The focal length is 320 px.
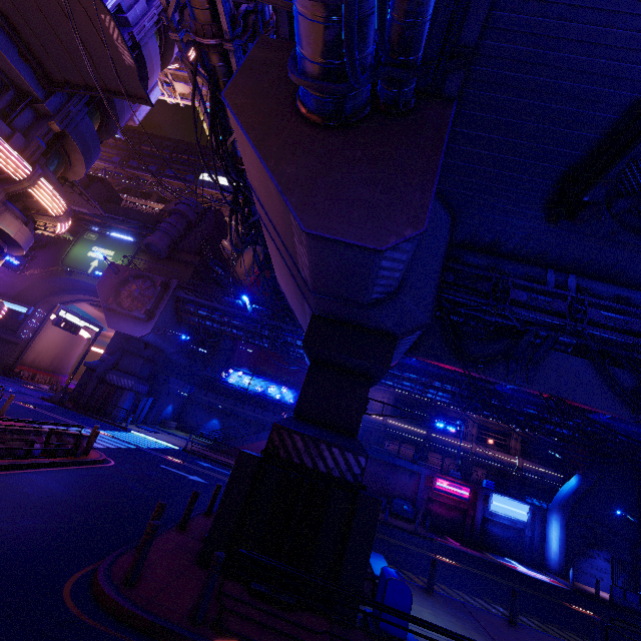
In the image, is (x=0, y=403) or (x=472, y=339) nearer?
(x=472, y=339)

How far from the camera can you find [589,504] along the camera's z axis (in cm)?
2783

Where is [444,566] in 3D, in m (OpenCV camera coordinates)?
(6.55, 13.02, 16.97)

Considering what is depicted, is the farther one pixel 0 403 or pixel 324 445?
pixel 0 403

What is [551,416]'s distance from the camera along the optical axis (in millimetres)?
26781

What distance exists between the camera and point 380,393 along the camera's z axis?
39.6 m

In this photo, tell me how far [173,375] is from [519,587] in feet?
111

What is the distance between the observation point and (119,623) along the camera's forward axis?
17.6ft

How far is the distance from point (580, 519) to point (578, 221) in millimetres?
30739

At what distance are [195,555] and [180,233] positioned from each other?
1381 inches

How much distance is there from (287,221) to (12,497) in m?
10.2

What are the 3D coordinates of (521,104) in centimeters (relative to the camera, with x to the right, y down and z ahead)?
(510, -548, 814)

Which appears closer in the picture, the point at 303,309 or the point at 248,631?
the point at 248,631

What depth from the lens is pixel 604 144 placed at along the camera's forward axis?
802 centimetres

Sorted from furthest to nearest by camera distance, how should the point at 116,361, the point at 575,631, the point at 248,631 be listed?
1. the point at 116,361
2. the point at 575,631
3. the point at 248,631

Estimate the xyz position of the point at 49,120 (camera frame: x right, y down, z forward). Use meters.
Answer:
(-10.37, -7.65, 12.27)

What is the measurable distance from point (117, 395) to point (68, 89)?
80.2ft

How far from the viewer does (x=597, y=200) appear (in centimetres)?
855

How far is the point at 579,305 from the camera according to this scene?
36.4 feet

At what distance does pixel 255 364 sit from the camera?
48.5 m

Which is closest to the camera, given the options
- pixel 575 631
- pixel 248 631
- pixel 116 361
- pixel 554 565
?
pixel 248 631

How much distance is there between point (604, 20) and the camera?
6395 millimetres

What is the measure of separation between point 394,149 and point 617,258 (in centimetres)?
1000
